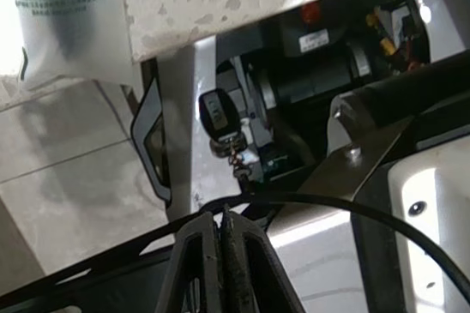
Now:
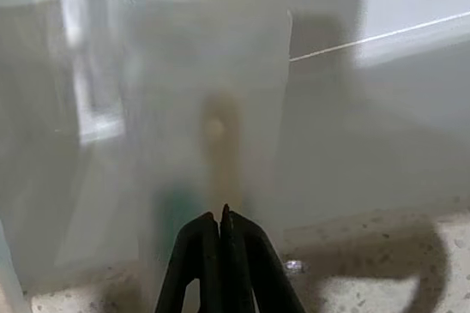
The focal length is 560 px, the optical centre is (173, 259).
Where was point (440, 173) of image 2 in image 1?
out of view
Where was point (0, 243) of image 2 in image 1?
out of view
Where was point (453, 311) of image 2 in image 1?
out of view
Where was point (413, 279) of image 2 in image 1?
out of view
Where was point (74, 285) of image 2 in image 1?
out of view
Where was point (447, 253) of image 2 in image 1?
out of view
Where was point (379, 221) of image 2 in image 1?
out of view
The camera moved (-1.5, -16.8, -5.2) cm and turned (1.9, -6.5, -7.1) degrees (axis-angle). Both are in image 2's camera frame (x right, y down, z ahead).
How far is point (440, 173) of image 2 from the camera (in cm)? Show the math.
Match in image 1: out of view, so can't triangulate
Depth: about 16.0 cm
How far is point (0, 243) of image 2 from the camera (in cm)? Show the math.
Match in image 1: out of view, so can't triangulate
Depth: about 16.7 cm
